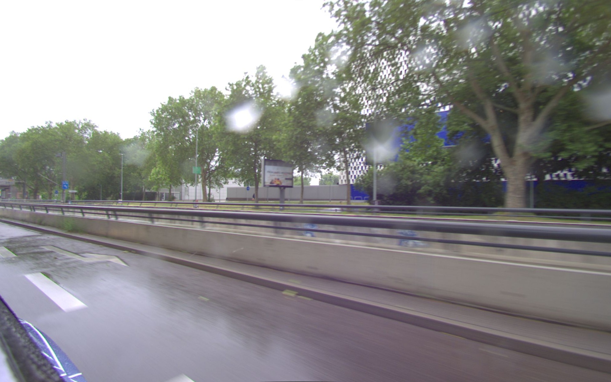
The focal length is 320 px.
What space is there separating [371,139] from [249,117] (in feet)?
56.2

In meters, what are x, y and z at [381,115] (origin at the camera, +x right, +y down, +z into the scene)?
(7.01, -6.24, 27.50)

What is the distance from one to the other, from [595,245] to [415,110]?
15471mm

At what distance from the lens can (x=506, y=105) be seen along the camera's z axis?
2641 cm

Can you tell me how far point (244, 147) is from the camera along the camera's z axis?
130ft

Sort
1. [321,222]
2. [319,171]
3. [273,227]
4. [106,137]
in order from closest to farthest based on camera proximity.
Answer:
[321,222] < [273,227] < [319,171] < [106,137]

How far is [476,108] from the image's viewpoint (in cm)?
2228

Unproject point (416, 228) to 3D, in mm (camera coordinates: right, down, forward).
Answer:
(4331, 1408, 11856)

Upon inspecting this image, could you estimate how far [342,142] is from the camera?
2952 cm

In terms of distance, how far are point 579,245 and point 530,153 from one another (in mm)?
14954

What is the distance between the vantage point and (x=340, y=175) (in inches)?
2368

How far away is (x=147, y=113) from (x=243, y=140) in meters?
29.3

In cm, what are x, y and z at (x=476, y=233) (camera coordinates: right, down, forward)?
(591, 141, 1066)

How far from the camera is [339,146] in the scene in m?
30.3

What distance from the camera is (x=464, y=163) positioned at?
36246mm

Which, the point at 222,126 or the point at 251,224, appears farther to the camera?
the point at 222,126

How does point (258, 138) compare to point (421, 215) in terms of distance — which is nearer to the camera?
point (421, 215)

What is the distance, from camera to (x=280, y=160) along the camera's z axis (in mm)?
33649

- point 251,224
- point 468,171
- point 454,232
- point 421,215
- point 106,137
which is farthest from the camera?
point 106,137

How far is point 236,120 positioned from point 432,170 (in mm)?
22542

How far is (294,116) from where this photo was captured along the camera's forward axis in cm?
2591

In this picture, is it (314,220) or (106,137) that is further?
(106,137)

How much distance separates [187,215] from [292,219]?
9.21 m
